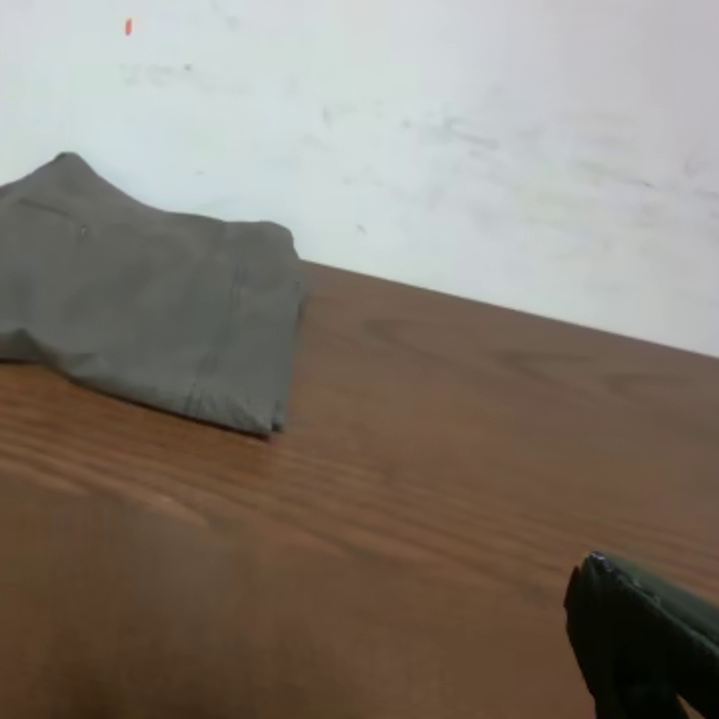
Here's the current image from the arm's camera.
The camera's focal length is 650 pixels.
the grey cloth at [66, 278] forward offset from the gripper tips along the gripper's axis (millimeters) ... 339
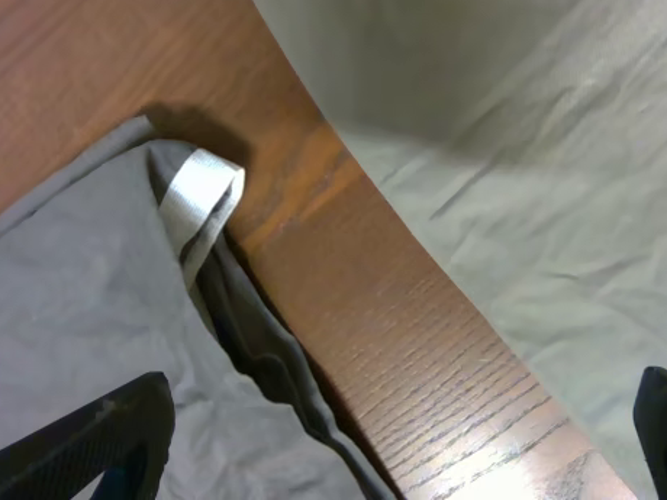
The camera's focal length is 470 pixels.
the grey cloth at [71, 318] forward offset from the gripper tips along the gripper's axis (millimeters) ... 152
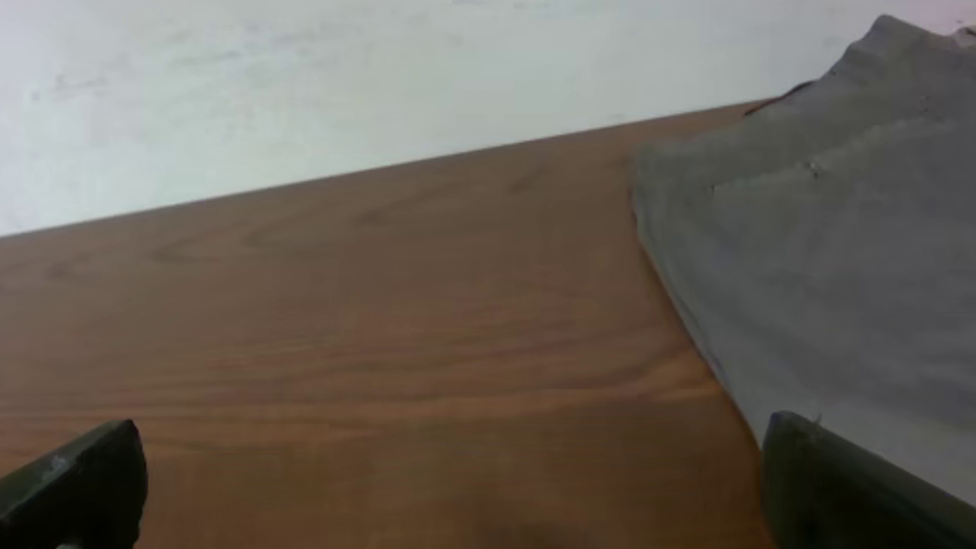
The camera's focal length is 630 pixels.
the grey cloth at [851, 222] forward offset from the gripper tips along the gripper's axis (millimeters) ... 243
